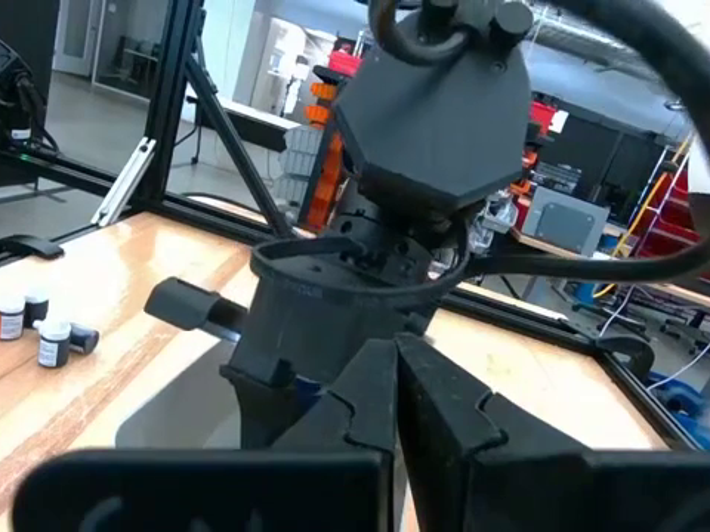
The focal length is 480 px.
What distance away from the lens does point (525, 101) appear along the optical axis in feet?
0.524

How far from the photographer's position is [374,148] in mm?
153

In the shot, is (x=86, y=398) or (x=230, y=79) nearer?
(x=86, y=398)

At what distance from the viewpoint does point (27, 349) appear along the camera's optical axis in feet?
1.153

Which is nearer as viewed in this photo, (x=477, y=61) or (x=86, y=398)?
(x=477, y=61)

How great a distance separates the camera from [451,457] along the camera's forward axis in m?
0.066

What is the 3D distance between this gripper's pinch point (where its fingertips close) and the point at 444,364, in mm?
24

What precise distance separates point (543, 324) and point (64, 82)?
5594mm

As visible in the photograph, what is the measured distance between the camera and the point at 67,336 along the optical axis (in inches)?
13.45

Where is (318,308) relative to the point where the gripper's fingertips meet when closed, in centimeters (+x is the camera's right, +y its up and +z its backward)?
(-2.1, 0.4, -5.9)

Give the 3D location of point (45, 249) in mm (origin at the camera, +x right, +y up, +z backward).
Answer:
(-325, 18, -493)

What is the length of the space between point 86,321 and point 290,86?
4230 millimetres

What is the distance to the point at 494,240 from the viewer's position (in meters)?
2.307

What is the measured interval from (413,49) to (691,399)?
3.023m

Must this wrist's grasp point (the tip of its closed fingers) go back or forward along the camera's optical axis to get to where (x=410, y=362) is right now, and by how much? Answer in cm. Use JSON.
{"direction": "back", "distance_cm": 2.1}

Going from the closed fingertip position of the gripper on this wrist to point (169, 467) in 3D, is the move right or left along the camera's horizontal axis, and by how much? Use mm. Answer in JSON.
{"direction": "left", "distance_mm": 23}

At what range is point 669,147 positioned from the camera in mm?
3898

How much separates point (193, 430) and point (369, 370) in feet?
0.808

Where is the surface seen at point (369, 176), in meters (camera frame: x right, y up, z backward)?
(0.004, 0.029, -0.155)

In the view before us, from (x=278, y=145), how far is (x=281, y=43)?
1071 millimetres

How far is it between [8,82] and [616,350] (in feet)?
3.218

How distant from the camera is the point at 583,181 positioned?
380.6cm

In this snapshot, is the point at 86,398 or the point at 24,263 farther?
the point at 24,263

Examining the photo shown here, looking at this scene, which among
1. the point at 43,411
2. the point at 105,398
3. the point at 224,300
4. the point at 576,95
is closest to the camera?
the point at 224,300

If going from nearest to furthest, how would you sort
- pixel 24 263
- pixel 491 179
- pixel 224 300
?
pixel 491 179 < pixel 224 300 < pixel 24 263

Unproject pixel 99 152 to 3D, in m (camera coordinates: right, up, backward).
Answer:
(-1.659, 0.736, -3.073)

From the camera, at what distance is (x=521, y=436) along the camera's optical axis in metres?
0.061
